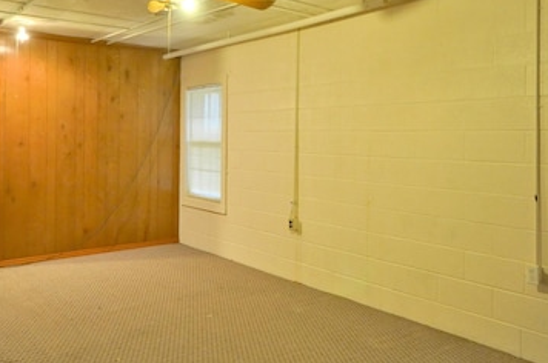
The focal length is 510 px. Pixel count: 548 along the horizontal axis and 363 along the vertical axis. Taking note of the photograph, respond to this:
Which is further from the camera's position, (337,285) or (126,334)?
(337,285)

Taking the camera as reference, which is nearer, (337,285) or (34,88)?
(337,285)

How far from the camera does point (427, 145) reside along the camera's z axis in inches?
146

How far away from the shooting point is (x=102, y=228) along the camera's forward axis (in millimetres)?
6021

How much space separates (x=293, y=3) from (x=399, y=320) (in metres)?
2.59

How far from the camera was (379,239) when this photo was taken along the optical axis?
13.5 feet

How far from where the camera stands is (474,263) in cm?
348

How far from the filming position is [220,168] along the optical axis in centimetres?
586

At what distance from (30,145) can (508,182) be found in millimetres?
4652

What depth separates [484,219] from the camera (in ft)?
11.2

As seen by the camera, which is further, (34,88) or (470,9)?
(34,88)

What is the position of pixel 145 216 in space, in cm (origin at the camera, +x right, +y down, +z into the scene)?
(-160, 41, 636)

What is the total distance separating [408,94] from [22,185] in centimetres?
408

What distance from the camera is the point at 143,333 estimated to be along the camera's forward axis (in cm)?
360

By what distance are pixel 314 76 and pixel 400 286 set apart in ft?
6.35

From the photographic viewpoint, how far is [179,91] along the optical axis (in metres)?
6.48

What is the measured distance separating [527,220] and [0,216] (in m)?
4.85

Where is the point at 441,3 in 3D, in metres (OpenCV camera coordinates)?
(1.19, -1.27, 3.52)

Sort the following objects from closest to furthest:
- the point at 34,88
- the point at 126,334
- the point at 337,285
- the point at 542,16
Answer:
the point at 542,16 < the point at 126,334 < the point at 337,285 < the point at 34,88

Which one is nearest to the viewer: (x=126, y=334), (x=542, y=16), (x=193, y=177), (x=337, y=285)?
(x=542, y=16)

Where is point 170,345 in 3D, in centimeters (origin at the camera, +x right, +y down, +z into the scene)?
(-67, 104, 340)

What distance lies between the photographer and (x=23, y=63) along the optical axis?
530 centimetres

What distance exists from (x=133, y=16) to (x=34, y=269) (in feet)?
8.97
